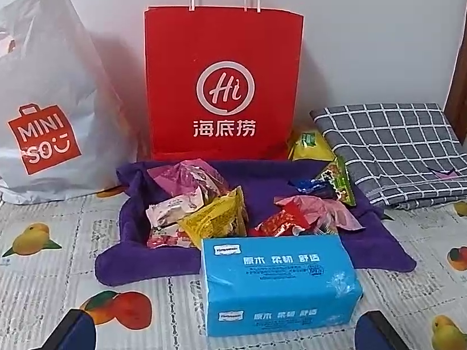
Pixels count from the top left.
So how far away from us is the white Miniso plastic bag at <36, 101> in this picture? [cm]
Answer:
That's 39.8 cm.
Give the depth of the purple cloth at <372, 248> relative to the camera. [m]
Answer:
About 0.408 m from the camera.
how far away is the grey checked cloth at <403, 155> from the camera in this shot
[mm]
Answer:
About 601 mm.
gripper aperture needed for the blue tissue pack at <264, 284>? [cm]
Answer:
Best guess: 9.8 cm.
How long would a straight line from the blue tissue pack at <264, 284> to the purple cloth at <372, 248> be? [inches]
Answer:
6.7 in
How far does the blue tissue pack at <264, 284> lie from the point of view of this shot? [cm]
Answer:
32.1 cm from the camera.
